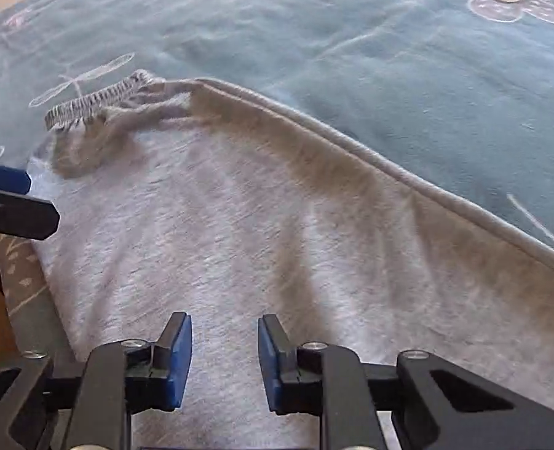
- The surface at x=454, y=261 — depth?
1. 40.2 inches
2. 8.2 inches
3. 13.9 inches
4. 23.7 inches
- 2. 8.2 inches
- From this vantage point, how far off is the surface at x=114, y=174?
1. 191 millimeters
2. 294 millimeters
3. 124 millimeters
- 2. 294 millimeters
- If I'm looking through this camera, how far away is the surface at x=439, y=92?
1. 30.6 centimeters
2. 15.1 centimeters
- 1. 30.6 centimeters
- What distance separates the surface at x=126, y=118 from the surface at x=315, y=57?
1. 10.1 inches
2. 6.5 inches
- 2. 6.5 inches
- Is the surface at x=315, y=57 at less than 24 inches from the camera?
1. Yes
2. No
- 1. Yes
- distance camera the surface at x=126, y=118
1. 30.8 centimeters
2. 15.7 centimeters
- 1. 30.8 centimeters
